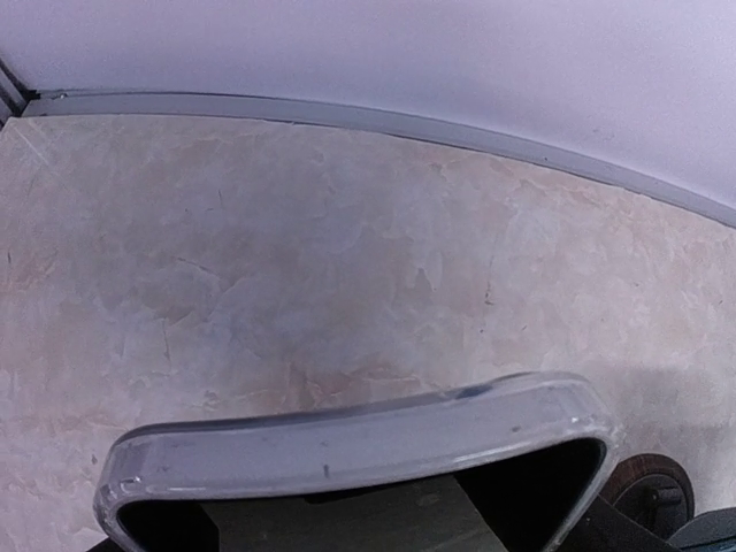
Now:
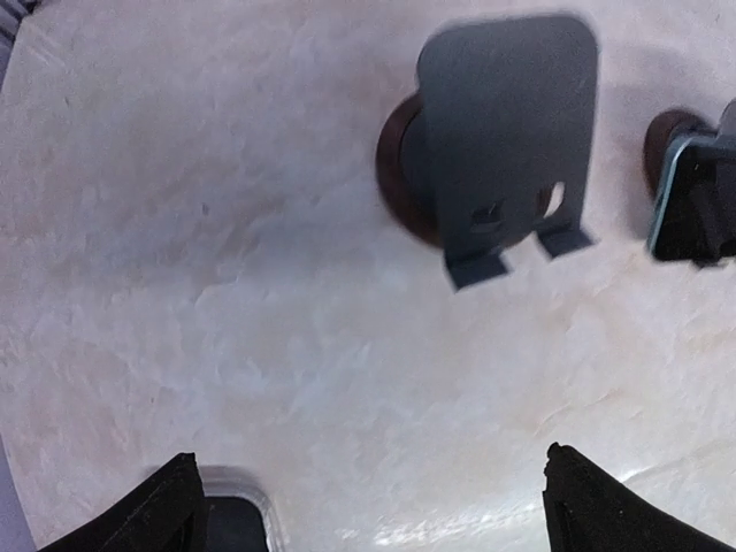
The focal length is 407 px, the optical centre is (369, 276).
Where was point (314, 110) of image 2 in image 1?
[213, 406]
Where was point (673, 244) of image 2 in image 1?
out of view
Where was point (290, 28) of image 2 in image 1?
[218, 285]
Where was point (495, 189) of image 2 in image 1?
out of view
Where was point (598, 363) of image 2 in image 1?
out of view
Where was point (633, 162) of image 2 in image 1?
hidden
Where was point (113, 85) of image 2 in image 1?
[46, 269]
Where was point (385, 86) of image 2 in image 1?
[295, 402]
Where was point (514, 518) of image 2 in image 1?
out of view
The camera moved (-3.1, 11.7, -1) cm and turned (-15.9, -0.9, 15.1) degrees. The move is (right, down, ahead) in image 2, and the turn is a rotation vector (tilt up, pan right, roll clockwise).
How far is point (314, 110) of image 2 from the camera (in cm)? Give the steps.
Same point in image 1: (213, 406)
Lens distortion: too large to triangulate
Depth ≈ 20.4 cm
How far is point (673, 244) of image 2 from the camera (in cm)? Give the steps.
Same point in image 1: out of view, so can't triangulate
Depth ≈ 17.1 cm
